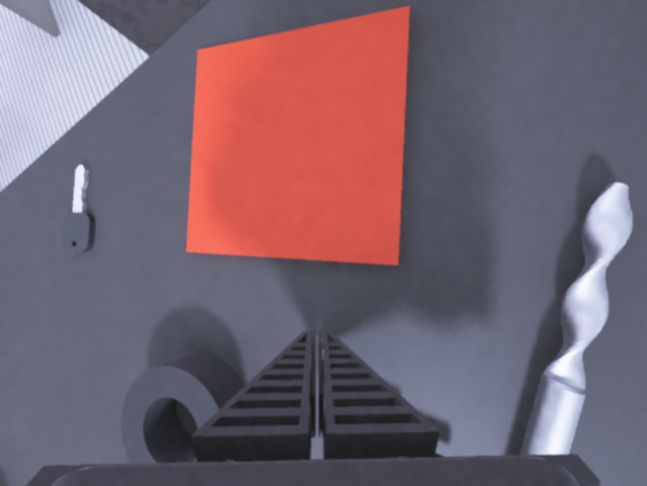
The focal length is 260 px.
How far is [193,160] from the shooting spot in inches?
5.36

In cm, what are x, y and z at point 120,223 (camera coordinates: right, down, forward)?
(-12.1, -1.2, 15.5)

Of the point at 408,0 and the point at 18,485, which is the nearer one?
the point at 408,0

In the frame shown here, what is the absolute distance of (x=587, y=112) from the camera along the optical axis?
92 mm

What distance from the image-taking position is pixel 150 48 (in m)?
1.228

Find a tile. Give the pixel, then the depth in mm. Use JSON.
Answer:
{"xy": [302, 143], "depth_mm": 119}

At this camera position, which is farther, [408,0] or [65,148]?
[65,148]

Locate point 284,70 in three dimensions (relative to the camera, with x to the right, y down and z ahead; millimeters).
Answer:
(-18, -81, 122)

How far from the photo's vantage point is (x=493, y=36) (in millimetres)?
101

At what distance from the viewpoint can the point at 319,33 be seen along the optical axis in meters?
0.118

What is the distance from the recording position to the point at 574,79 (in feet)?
0.306

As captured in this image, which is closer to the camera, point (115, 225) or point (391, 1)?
point (391, 1)

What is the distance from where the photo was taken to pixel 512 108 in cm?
9.8

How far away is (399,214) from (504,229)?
0.039m

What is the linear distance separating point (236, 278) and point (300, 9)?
0.134m

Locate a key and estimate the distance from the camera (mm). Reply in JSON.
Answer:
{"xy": [79, 219], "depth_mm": 160}

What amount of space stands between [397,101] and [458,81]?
0.024 metres

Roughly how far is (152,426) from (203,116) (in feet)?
0.510

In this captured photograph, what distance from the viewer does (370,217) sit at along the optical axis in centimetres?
10.9
